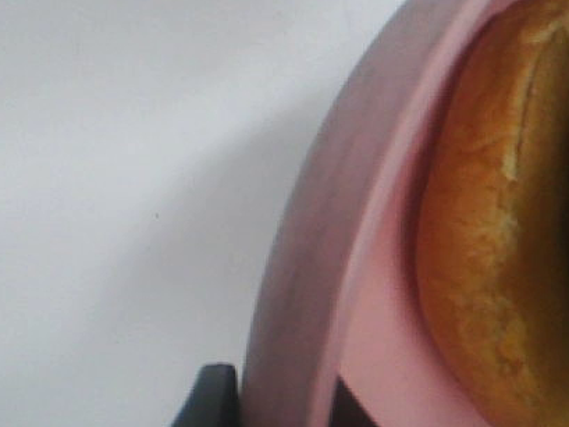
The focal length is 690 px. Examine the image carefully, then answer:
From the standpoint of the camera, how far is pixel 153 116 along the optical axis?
0.270 metres

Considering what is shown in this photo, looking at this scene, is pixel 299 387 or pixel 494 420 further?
pixel 494 420

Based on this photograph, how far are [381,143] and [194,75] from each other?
0.667 ft

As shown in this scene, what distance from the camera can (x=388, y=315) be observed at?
13.6 centimetres

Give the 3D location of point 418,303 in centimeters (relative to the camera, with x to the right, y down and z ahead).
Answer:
(2.7, 1.8, 14.1)

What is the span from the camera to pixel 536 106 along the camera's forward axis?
0.402ft

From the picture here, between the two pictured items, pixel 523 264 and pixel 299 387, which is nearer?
pixel 299 387

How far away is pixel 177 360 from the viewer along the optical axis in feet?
0.944

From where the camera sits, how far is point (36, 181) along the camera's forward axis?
0.804ft

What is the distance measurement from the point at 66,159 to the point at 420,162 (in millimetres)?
156

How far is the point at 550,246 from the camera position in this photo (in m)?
0.127

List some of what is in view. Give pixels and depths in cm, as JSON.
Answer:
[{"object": "pink plate", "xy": [306, 270], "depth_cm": 8.9}, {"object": "burger", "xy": [543, 228], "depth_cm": 12.6}]

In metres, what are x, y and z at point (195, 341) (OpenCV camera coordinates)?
(-0.038, 0.054, 0.292)

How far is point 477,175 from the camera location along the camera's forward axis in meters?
0.125

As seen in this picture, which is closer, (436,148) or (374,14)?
(436,148)

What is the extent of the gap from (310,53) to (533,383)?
214 millimetres

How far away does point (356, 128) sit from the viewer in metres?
0.094

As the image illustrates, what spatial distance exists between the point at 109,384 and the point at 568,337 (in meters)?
0.191
